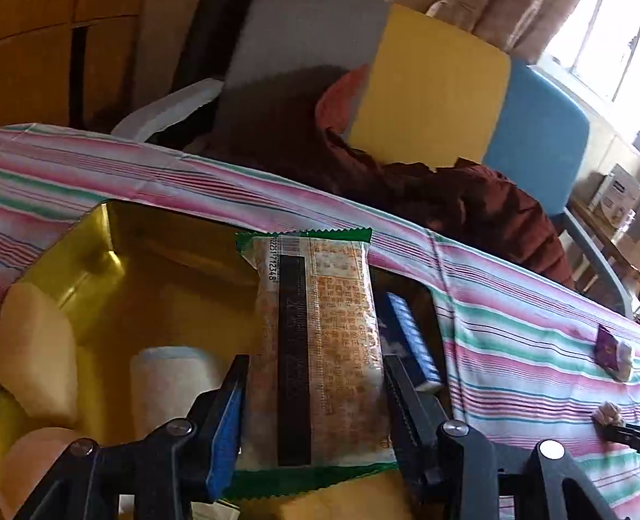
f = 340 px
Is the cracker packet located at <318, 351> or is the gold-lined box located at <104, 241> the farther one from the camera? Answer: the gold-lined box
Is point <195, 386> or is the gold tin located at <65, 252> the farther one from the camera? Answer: the gold tin located at <65, 252>
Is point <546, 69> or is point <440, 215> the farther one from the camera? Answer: point <546, 69>
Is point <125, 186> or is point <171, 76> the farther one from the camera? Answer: point <171, 76>
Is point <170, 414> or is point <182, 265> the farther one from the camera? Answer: point <182, 265>
